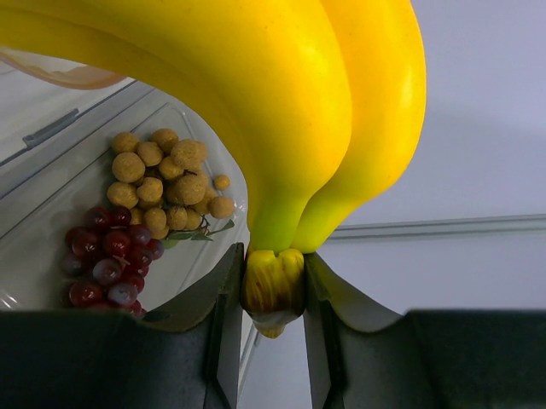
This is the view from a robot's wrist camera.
**So how far away from us is the surface at (450,229) in this picture in inches?**
29.0 inches.

**Of the surface at (461,269) and the surface at (362,225), which lies nearer to the camera?**
The surface at (461,269) is in front.

**Report the point-to-point distance between the surface at (362,225) and the surface at (398,273). Report lengths in inches.**
It comes to 6.1 inches.

**Report the depth value at the surface at (411,290). Report lengths in inches.**
That's 26.1 inches.

**the depth at the surface at (398,273) in inches?**
Depth: 27.7 inches.

